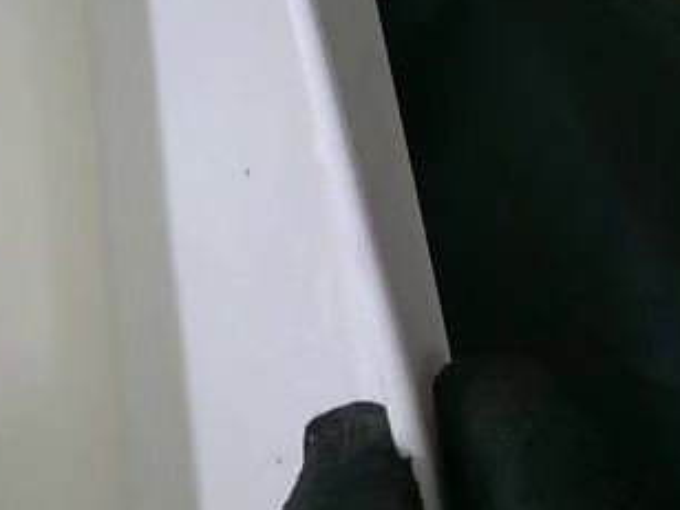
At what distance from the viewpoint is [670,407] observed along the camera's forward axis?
113 millimetres

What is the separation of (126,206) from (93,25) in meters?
0.049

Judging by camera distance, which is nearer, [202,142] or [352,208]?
[352,208]

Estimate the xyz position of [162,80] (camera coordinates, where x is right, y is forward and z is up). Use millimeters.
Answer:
(-36, 187, 35)

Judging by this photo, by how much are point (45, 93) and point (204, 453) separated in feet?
0.276

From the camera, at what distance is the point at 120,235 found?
0.179 meters

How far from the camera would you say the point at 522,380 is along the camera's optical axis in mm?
92

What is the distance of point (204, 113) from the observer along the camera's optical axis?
0.178 metres

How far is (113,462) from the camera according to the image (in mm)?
157

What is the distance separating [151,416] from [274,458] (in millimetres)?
28

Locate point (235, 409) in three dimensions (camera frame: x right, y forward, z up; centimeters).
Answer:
(-1.8, 15.1, -2.6)

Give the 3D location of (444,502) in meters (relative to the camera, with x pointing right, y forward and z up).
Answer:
(0.009, 0.075, -0.021)

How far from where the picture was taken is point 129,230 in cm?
17.8

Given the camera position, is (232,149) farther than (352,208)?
Yes

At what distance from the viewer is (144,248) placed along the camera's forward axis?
0.572 feet

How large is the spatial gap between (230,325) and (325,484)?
0.273 feet

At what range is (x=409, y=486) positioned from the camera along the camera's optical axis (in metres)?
0.073

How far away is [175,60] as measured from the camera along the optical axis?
18.7 cm

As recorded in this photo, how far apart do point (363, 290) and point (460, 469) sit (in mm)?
21
